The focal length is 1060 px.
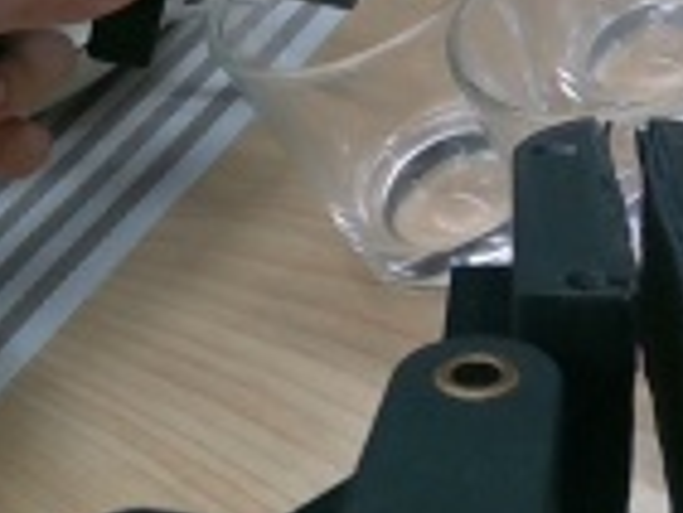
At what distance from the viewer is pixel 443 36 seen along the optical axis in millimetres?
224

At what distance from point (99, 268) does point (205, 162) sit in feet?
0.162

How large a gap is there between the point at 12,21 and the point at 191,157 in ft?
0.381

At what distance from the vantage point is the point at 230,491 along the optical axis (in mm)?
276

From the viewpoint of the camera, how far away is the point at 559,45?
24.1cm

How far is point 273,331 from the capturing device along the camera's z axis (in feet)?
1.004

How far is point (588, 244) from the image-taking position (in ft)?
0.266

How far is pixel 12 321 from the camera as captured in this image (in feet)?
1.177

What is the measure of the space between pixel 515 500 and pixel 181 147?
337 millimetres

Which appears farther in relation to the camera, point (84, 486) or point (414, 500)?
point (84, 486)

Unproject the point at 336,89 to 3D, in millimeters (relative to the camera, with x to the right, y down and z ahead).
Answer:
(0, -37, 232)

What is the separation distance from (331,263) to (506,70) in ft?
0.338

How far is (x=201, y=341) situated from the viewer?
0.316 meters

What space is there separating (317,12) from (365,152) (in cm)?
5.5

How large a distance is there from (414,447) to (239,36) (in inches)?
8.36

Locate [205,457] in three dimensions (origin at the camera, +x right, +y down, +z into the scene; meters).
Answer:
(-0.033, 0.051, 0.286)

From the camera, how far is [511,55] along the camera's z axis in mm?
229

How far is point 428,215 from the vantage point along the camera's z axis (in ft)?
0.870

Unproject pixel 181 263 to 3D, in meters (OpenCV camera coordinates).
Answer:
(-0.047, 0.001, 0.343)
